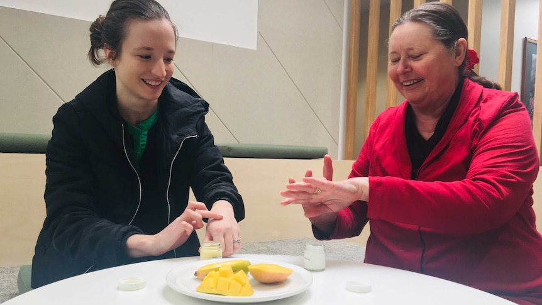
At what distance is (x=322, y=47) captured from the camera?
4.21m

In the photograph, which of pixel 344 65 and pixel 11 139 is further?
pixel 344 65

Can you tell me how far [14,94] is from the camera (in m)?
2.82

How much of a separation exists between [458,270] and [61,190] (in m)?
1.16

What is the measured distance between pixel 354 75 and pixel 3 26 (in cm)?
300

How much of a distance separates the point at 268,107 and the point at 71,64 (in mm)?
1655

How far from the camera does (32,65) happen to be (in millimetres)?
2875

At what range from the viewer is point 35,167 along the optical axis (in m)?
2.50

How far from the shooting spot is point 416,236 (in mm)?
1268

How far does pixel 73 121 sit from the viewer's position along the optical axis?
4.55ft

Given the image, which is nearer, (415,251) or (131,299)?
(131,299)

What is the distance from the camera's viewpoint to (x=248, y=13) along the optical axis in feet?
12.2

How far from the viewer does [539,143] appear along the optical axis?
2549 millimetres

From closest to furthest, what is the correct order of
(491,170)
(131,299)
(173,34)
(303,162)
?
(131,299)
(491,170)
(173,34)
(303,162)

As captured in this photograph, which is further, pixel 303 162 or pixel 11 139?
pixel 303 162

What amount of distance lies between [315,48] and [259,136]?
1070mm

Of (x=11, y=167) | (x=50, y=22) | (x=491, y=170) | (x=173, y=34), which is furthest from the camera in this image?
(x=50, y=22)

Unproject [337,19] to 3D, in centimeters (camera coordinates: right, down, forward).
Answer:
(67, -134, 430)

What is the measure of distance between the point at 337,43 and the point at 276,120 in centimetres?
109

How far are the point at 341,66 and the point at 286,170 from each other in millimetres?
1507

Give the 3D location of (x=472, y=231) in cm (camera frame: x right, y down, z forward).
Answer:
(52, 20, 110)

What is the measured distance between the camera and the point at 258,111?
3836mm

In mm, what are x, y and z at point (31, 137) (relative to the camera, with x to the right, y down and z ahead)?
(-1406, -89, 2510)
